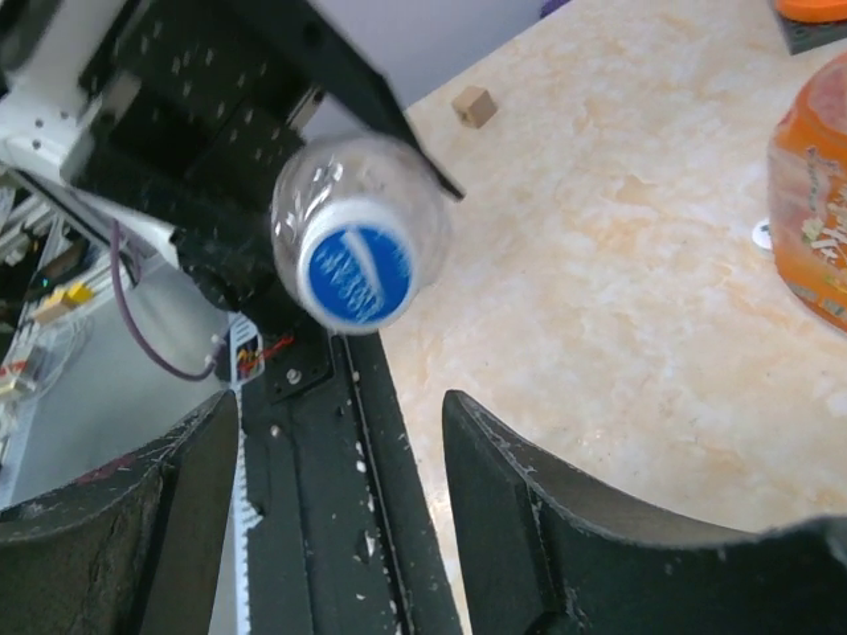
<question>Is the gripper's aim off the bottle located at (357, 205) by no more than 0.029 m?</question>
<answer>no</answer>
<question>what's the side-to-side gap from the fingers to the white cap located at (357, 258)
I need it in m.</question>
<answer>Looks like 0.004 m right.</answer>
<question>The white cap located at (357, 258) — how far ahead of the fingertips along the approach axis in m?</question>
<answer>That'd be 0.016 m.</answer>
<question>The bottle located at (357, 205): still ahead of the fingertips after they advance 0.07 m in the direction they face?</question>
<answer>no</answer>
